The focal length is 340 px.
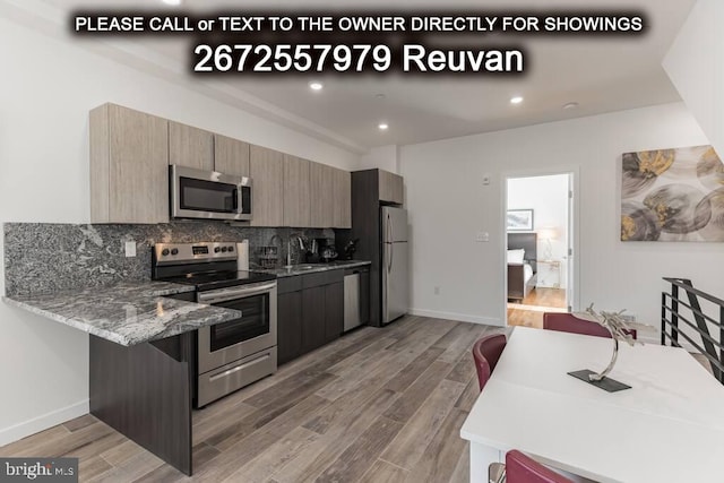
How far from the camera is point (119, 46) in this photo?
247cm

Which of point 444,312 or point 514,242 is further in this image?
point 514,242

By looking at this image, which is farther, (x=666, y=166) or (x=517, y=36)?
(x=666, y=166)

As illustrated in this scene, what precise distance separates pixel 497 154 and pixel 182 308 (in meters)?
4.36

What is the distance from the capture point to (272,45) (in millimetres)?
2676

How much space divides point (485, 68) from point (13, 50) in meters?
3.39

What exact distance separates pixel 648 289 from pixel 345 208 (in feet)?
12.3

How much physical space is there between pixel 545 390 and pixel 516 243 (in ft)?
24.1

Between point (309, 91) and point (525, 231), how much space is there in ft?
21.1

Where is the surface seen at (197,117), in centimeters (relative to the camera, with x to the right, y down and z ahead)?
(-156, -118, 321)

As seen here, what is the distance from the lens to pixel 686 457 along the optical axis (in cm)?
89

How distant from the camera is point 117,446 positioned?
206cm

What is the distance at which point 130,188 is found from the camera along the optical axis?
240cm

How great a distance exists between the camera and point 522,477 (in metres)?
0.75

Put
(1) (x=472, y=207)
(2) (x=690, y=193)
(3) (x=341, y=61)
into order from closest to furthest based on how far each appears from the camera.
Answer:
(3) (x=341, y=61) < (2) (x=690, y=193) < (1) (x=472, y=207)

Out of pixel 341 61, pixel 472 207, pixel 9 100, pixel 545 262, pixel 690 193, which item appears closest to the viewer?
pixel 9 100

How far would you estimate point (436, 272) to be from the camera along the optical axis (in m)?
5.17

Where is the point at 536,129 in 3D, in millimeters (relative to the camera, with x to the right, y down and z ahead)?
(2307, -1478, 4465)

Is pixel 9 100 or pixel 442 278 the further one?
pixel 442 278

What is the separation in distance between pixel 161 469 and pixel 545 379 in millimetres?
2034

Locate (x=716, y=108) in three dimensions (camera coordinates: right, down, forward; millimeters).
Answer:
(2112, -795, 2014)

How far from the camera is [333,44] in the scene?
2645mm

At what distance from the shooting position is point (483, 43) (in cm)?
264
